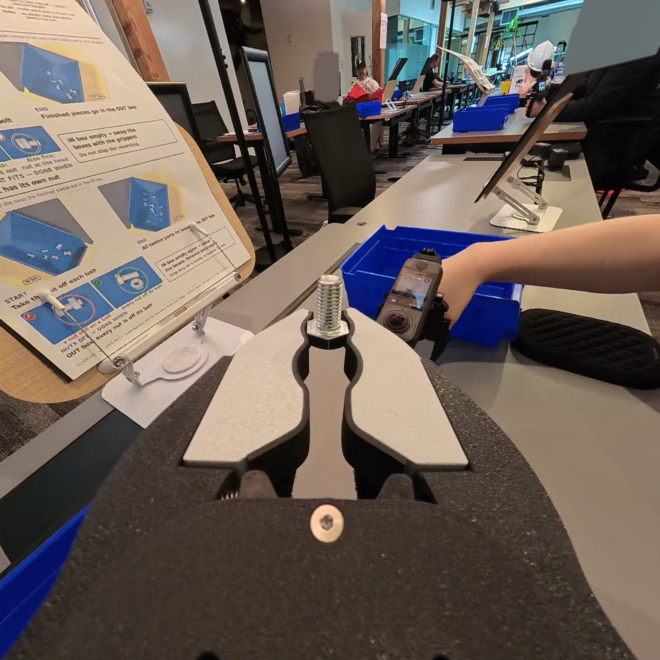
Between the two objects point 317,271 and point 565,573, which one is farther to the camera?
point 317,271

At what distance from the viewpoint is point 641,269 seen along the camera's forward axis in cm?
31.8

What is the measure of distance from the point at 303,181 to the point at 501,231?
161.99 inches

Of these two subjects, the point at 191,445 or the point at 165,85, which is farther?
the point at 165,85

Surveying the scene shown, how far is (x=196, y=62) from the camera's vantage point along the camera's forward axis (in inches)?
162.56

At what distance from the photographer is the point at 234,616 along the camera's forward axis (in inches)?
1.55

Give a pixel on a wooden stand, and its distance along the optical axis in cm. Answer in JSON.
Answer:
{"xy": [242, 242], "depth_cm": 45.3}

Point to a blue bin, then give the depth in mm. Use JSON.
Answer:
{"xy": [487, 314], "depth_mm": 412}

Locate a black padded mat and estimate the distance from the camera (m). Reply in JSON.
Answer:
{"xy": [589, 346], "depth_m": 0.408}

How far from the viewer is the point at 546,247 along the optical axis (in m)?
0.339

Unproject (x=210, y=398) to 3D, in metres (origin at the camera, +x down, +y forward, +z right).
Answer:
(0.020, 0.079, -0.034)

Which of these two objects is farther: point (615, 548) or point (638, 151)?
point (638, 151)

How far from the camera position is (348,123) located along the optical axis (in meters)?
1.452

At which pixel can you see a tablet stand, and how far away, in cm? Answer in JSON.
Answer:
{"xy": [526, 212], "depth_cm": 83.1}

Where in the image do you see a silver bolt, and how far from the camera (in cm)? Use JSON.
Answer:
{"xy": [329, 303], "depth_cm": 10.4}

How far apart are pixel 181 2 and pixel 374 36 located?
317.8 centimetres

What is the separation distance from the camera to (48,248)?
0.899 feet

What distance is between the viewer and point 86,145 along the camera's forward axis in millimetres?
301

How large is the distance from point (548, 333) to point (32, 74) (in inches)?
28.04

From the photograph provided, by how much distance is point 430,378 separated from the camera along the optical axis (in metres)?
0.088

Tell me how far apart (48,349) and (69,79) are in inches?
11.49

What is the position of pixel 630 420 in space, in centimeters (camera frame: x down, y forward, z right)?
(11.2, 34.1, 37.0)
